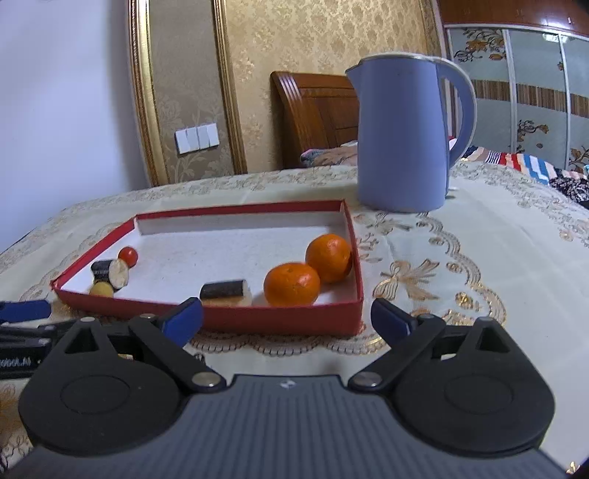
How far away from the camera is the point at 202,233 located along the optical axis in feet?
1.204

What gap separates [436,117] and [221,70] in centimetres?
93.5

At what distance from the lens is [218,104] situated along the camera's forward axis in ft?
3.286

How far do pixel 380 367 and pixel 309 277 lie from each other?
14.6cm

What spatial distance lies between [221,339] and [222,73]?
1.080 metres

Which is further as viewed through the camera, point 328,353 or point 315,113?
point 315,113

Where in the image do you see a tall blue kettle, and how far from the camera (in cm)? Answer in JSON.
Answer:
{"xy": [403, 132], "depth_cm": 33.4}

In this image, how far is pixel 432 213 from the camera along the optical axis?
35.3 cm

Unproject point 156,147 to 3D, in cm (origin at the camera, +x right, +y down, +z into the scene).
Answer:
(-47.2, -31.0, 88.6)

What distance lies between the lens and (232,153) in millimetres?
1106

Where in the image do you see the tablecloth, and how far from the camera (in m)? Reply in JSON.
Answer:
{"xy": [497, 240], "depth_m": 0.263}

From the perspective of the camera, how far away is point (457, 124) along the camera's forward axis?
275.4 centimetres

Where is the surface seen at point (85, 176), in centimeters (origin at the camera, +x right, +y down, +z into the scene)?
(-75.6, -21.4, 81.3)

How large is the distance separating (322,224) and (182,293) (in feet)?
0.614

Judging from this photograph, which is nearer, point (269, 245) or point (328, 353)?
point (328, 353)

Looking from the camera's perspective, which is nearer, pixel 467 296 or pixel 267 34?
pixel 467 296

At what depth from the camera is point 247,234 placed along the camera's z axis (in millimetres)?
350

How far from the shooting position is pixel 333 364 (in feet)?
0.540

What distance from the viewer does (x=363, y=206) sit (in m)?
0.400
